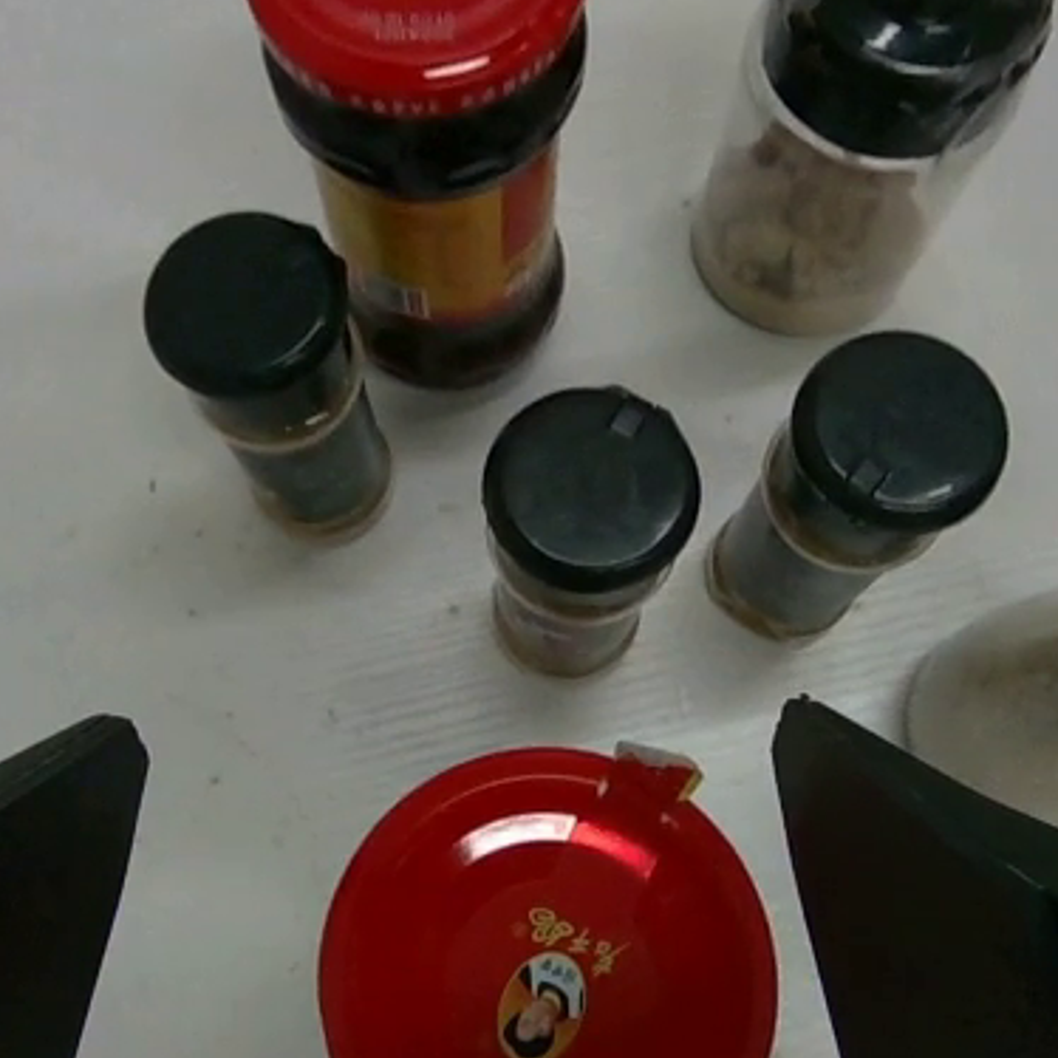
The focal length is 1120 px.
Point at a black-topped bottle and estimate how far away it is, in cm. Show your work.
Position in the image: (250, 292)
Edges: (198, 398), (357, 359)
Size in pixels = √((357 - 198)² + (398 - 359)²) = 164 px
True size ≈ 3.5 cm
Distance = focal length · true size / size in pixels = 1120 · 3.5 / 164 = 23.9 cm
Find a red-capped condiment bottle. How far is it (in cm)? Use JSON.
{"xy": [420, 24], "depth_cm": 20.1}
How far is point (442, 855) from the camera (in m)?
0.16
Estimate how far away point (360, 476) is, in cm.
28.8
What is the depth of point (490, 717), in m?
0.30
